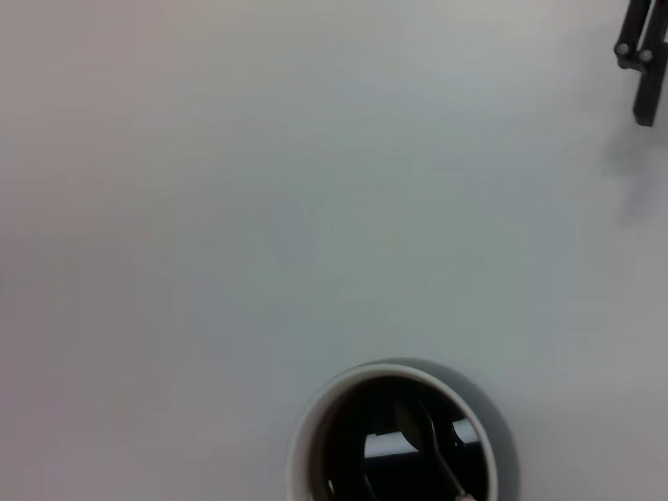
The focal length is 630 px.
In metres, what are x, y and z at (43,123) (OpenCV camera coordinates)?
(-0.189, -0.087, 0.429)

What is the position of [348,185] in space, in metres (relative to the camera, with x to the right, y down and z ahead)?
(0.012, -0.038, 0.358)

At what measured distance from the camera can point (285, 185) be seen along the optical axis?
1.209 feet

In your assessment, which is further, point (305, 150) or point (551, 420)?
point (305, 150)

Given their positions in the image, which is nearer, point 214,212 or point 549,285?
point 549,285

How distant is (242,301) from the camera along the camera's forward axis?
35.9 centimetres

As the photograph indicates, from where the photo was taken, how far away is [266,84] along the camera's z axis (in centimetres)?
38.8

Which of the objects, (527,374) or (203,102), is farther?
(203,102)

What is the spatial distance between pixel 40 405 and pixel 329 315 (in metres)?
0.18

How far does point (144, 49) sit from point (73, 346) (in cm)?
19.5

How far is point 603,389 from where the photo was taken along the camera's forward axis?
29.8 centimetres

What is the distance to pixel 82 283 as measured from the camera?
39.1 centimetres

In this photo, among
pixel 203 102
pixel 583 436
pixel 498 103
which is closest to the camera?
pixel 583 436

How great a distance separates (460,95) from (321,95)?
8.1 cm

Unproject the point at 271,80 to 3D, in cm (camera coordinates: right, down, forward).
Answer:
(-3.4, -10.5, 38.8)

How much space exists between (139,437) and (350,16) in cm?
27.4

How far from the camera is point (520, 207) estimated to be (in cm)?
32.9

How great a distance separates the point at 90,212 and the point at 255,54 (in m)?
0.14

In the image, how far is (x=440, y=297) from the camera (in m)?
0.33

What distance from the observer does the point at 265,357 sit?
347 millimetres

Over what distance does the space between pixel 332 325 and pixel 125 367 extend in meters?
0.12

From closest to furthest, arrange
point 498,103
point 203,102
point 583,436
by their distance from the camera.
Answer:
point 583,436 → point 498,103 → point 203,102

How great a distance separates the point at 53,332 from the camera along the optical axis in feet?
1.27
